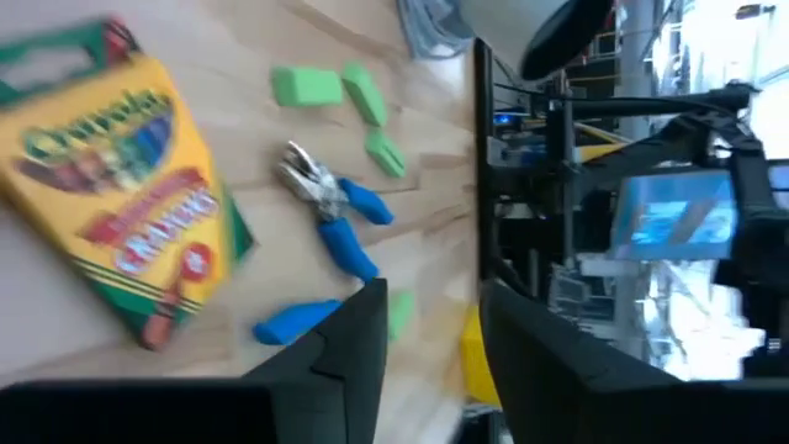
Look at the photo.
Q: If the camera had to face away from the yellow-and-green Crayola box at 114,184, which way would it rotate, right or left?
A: Right.
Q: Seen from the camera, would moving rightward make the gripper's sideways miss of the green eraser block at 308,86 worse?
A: Yes.
